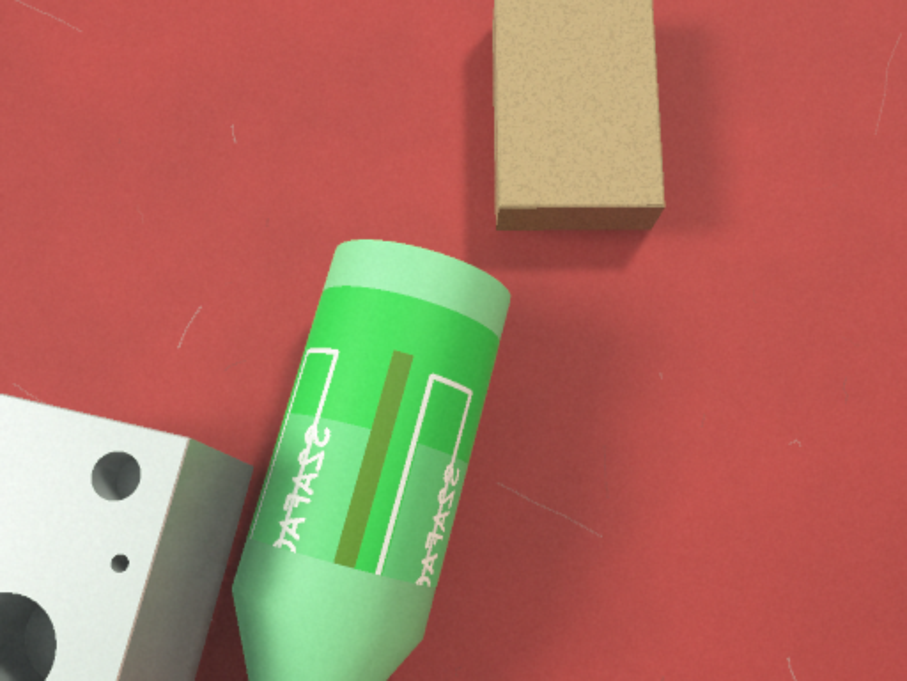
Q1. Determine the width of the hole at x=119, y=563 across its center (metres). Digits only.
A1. 0.005

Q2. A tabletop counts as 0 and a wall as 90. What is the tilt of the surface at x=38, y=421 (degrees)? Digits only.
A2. 0

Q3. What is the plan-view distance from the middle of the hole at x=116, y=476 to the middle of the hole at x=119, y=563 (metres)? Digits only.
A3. 0.022

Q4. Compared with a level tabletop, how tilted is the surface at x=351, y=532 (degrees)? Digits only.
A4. 7

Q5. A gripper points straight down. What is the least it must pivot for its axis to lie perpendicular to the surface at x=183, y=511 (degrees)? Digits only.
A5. 90

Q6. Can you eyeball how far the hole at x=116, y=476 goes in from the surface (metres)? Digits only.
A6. 0.018

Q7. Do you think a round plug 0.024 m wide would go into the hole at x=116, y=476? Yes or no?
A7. No

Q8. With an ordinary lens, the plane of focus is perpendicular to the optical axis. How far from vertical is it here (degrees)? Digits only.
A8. 77

